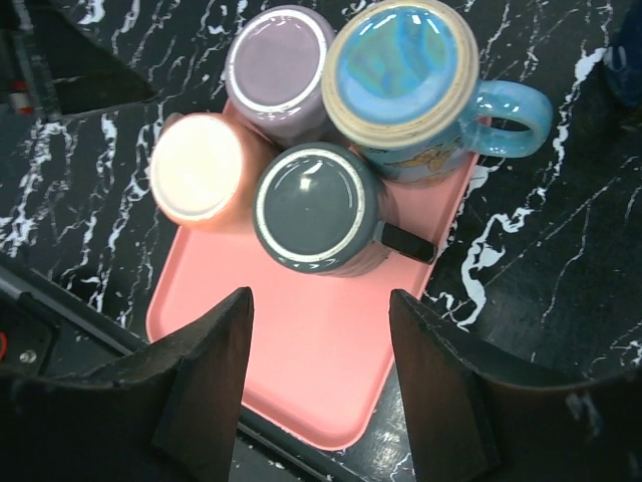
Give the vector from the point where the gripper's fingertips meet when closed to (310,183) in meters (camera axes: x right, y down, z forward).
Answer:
(-0.007, -0.058, 0.094)

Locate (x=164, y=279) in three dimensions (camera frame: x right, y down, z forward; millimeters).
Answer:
(-148, 32, 361)

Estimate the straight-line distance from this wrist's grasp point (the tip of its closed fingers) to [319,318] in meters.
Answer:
0.180

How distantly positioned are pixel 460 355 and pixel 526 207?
243 mm

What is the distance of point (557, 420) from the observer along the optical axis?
4.7 centimetres

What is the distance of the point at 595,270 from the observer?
10.72 inches

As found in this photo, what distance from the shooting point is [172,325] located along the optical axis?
0.366 metres

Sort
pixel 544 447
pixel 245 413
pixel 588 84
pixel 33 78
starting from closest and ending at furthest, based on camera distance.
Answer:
pixel 544 447 < pixel 33 78 < pixel 588 84 < pixel 245 413

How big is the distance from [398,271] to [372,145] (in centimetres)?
12.8

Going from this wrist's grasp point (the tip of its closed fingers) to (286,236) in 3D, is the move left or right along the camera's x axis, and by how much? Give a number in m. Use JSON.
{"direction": "left", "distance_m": 0.022}

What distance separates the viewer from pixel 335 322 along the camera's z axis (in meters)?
0.321

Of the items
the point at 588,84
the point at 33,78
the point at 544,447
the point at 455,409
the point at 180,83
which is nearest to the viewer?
the point at 544,447

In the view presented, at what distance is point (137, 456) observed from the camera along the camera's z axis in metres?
0.062

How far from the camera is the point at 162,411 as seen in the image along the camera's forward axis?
0.221ft

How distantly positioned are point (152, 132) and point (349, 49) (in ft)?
0.847

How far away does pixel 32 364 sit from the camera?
0.405 m

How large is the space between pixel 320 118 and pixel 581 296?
0.720 ft

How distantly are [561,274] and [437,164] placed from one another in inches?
4.92

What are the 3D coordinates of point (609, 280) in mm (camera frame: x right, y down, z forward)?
(197, 24, 269)

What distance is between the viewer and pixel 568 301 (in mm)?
276

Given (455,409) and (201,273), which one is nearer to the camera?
(455,409)

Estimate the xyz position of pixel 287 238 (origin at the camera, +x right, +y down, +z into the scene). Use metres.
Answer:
(-0.023, -0.004, 0.245)

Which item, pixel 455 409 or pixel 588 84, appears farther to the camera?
pixel 588 84

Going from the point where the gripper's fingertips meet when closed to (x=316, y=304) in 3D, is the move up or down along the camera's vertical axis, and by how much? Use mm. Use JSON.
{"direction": "down", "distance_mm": 30}

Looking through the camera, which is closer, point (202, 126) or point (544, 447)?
point (544, 447)

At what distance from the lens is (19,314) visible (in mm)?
414

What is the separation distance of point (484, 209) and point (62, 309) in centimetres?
42.5
